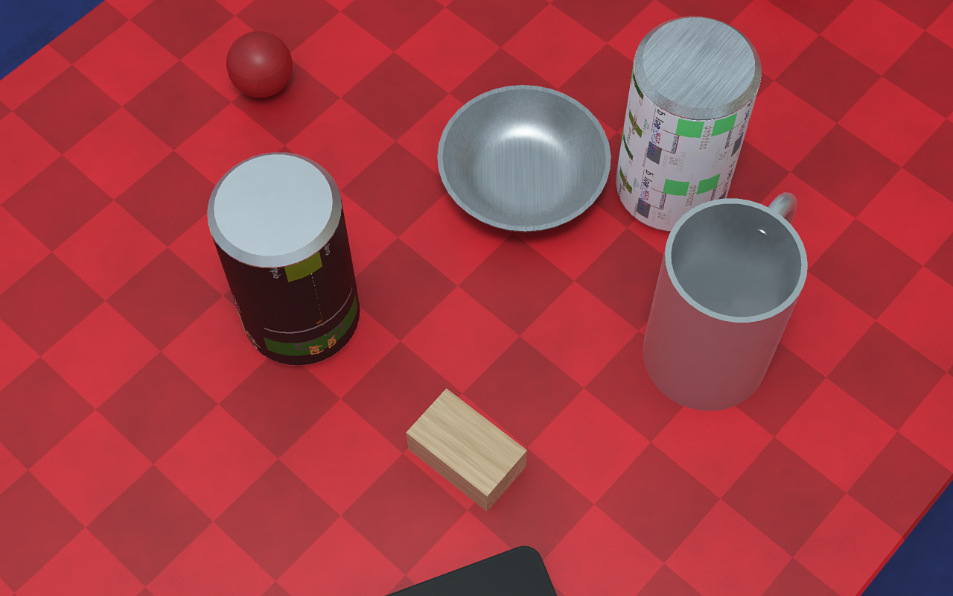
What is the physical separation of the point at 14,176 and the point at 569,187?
33.1 cm

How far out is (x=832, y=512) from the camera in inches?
28.97

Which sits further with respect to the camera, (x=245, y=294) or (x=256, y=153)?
(x=256, y=153)

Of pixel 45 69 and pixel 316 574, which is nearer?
pixel 316 574

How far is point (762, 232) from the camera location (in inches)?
27.97

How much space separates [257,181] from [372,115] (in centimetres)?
18.0

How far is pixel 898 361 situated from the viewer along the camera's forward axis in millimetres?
776

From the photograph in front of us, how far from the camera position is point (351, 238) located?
0.81 metres

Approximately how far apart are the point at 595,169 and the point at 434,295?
120 mm

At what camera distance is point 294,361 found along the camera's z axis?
0.77 meters

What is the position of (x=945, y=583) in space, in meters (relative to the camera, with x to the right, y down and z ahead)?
(0.482, 0.293, 1.432)

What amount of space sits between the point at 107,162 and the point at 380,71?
17.5 centimetres

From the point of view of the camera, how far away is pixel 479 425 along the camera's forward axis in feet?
2.41

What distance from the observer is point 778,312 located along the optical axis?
66.9 cm

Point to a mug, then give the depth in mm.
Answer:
(727,279), 765 mm

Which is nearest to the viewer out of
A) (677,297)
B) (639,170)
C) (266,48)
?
(677,297)

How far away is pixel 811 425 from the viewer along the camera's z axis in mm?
759

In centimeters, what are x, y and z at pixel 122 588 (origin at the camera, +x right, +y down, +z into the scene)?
(-18.3, 15.0, 71.9)

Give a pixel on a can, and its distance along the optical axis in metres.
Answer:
[286, 256], 0.670 metres
